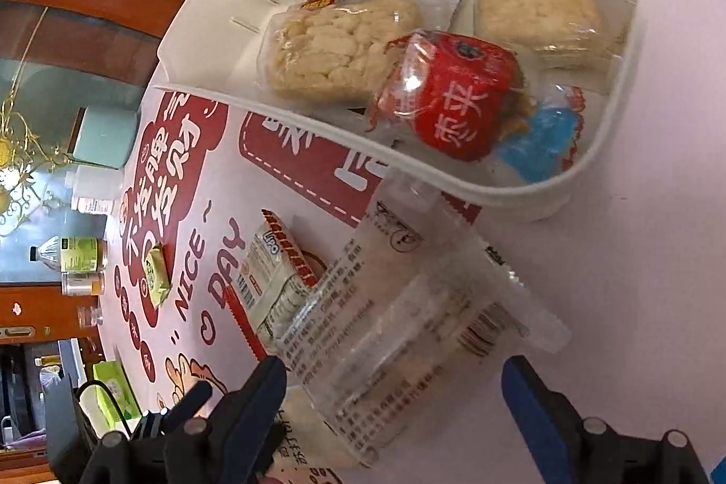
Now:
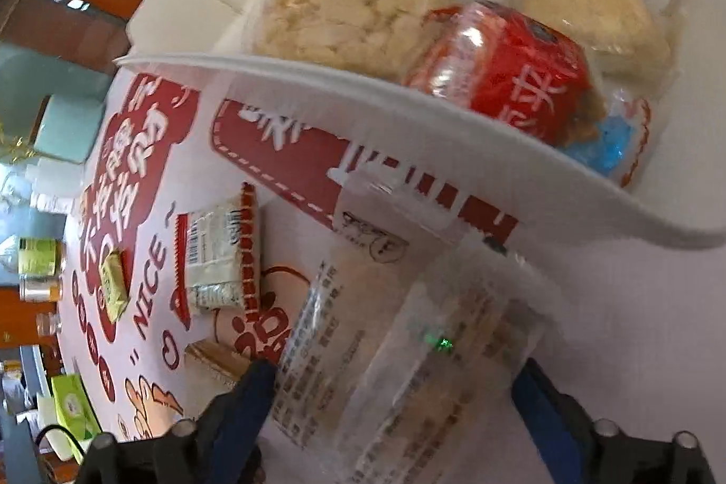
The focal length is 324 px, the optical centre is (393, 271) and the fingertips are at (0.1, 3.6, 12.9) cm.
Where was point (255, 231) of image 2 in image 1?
[279, 222]
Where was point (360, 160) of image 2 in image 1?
[358, 162]
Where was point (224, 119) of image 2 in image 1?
[250, 129]
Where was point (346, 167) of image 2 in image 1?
[349, 167]
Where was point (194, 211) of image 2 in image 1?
[228, 208]
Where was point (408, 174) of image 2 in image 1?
[396, 173]
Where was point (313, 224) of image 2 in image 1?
[325, 215]
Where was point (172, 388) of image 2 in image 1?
[208, 361]
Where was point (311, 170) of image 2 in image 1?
[321, 171]
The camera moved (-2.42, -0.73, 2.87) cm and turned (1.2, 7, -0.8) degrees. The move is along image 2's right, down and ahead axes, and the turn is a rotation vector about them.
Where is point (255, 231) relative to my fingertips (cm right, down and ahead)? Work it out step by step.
In image 1: (279, 222)
Lens distortion: too large to triangulate
Estimated depth ~ 15.1 cm
Right of the camera ~ -6.9 cm
Down from the camera ~ -2.0 cm
From the fingertips = (right, down, depth) - fingertips = (-6.9, -2.0, 15.1) - (0.1, 3.6, 12.9) = (-7.0, -5.6, 2.2) cm
Would the fingertips close on that exact spot? no
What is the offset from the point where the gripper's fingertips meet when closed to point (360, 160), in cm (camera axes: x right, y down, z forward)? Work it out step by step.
In image 1: (358, 162)
Lens distortion: small
Without the rotation = (358, 162) rotated by (-1.2, -7, 0.8) degrees = (319, 167)
Disparity in x = 319 - 360 = -41 px
Pixels from centre = 319 - 393 = -74 px
Depth = (focal length * move right - pixels from centre * move ahead) / disparity = (324 * (-2.42) - (-74) * 2.87) / (-41) = (-784.08 - (-212.38)) / (-41) = -571.7 / (-41) = 13.9 cm
Right of the camera ~ -1.5 cm
Down from the camera ~ -5.0 cm
From the fingertips = (right, down, depth) - fingertips = (-1.5, -5.0, 13.9) - (0.1, 3.6, 12.9) = (-1.6, -8.6, 1.0) cm
Would the fingertips close on that exact spot? no
